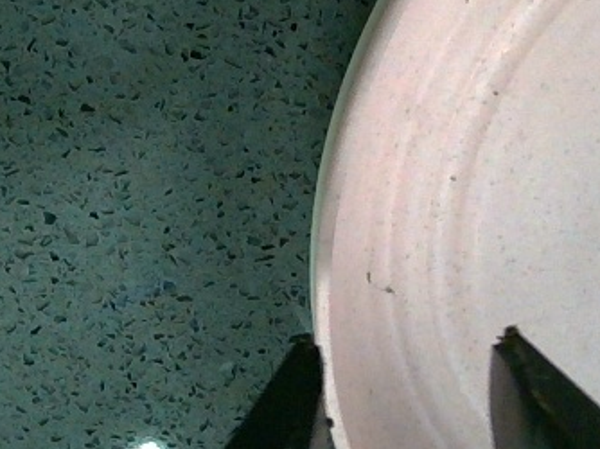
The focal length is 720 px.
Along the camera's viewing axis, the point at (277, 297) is 6.8 inches out.
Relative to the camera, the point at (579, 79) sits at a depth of 6.2 inches.
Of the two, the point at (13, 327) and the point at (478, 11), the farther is the point at (13, 327).
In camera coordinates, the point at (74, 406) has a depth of 6.8 inches.
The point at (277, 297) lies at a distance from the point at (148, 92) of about 2.2 inches.
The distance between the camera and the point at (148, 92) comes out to 6.1 inches.
